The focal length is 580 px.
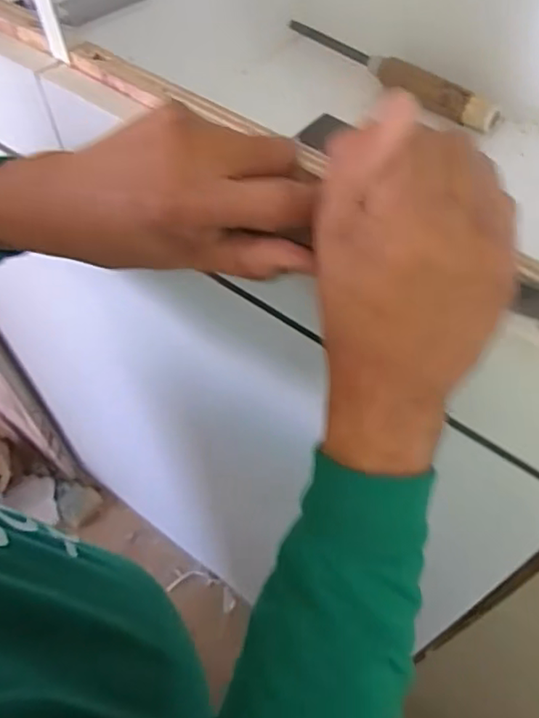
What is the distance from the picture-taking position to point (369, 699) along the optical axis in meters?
0.279

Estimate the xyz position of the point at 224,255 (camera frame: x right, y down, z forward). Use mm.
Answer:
(-19, -55, 284)

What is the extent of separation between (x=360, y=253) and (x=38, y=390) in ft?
3.771

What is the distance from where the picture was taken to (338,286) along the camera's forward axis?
0.756 feet

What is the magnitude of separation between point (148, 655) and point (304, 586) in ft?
0.596

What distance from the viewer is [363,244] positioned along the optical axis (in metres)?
0.219

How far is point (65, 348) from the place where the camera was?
118.4cm

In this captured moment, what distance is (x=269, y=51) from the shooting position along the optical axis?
1.825 ft

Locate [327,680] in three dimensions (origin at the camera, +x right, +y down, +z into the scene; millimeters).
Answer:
(29, 136, 279)

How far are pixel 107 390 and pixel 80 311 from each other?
0.716 ft

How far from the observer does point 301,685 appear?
0.283 meters

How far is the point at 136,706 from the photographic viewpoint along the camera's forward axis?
36.6 cm

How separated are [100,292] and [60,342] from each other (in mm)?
157

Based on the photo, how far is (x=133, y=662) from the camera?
393mm

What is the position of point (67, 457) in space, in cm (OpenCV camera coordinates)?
(-44.9, 19.7, 146.2)

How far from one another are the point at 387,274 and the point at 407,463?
0.321 feet

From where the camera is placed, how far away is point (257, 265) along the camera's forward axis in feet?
0.920
